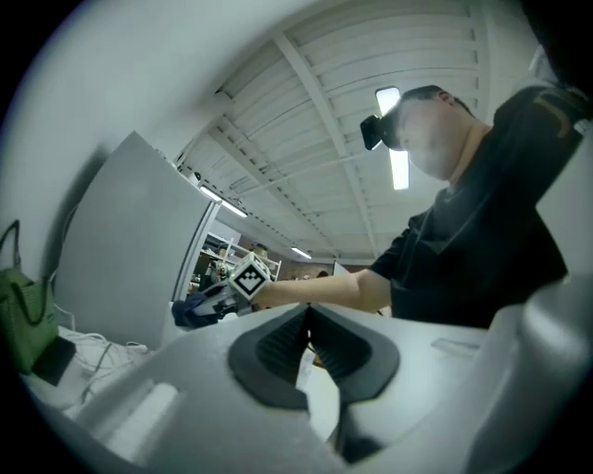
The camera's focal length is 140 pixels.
Along the camera's viewing axis, point (172, 223) is 48 cm out.
The direct distance between point (366, 188) and point (262, 182) works out to 178 cm.
Of point (368, 195) and point (367, 234), the camera is farther from point (367, 234).
Point (366, 188) sits 214 cm from the camera.
The straight-line distance between point (368, 195) and point (364, 194) is 7 cm.
The direct distance between point (172, 223) and point (334, 218) works out to 308 cm.
Point (364, 194) appears at a camera distance of 228 cm.
